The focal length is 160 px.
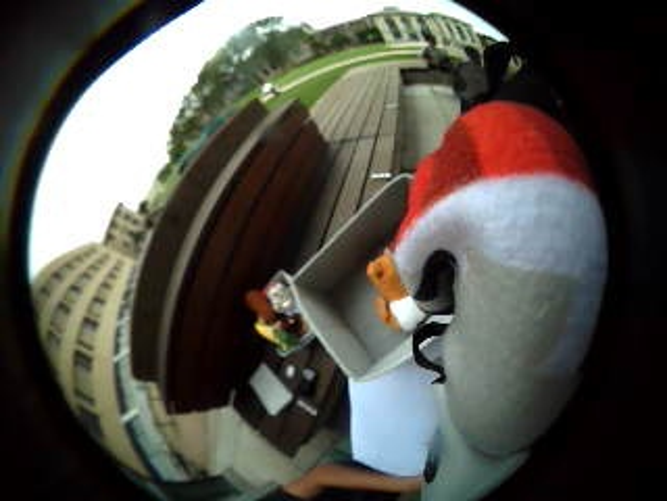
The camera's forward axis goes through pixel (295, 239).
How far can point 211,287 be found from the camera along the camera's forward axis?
0.762 m

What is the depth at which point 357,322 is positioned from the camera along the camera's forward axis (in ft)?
1.192

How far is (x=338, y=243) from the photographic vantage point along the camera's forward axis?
0.370m

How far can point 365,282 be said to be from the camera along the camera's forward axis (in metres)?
0.395

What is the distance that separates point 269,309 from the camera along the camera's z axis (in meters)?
0.710

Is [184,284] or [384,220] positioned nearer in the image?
[384,220]

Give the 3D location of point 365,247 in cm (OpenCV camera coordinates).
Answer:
(18.0, 2.0, 40.1)

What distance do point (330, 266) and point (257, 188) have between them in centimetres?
68.6

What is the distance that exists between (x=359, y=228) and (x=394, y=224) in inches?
4.52

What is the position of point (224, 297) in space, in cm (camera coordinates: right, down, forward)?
(-39.4, 31.5, 80.7)

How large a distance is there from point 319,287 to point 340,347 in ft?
0.571

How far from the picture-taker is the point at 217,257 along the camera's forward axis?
2.558ft

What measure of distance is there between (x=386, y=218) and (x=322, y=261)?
0.196 m

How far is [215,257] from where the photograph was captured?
0.772 metres

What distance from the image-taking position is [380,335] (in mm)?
315

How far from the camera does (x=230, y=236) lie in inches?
32.10

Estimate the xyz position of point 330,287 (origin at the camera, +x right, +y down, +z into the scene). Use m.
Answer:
(0.096, 0.134, 0.441)

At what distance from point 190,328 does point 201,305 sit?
0.475 feet
